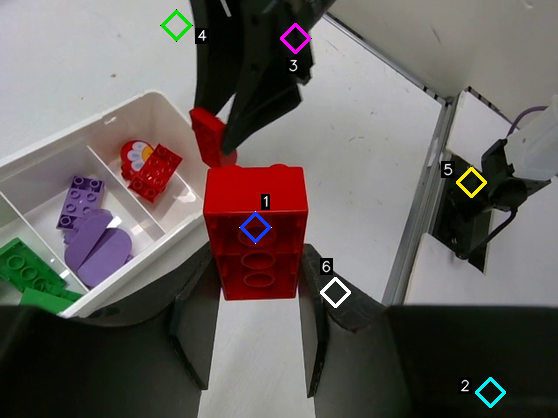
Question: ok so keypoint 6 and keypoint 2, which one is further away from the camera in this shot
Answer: Probably keypoint 6.

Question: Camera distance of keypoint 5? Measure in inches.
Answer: Roughly 22.1 inches.

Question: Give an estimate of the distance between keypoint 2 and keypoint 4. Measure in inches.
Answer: About 24.4 inches.

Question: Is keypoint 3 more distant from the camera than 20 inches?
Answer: No.

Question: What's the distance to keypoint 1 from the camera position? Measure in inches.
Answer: Looks like 4.6 inches.

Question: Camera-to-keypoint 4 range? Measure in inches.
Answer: 21.1 inches from the camera.

